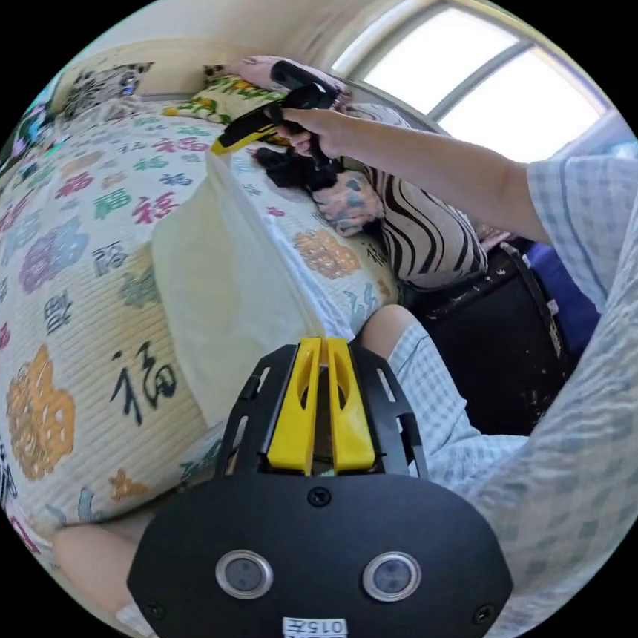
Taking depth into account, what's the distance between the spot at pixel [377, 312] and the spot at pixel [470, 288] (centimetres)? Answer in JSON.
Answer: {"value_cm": 40.8}
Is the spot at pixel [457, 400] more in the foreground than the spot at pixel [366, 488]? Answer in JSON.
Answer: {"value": false}
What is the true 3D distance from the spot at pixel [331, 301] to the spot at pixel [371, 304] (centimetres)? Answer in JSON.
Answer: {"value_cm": 17.4}
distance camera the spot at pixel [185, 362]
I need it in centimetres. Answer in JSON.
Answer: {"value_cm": 33.1}
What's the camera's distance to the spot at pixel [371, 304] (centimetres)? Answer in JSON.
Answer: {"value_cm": 67.7}
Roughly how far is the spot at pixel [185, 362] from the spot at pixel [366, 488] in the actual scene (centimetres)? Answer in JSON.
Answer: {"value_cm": 38.5}
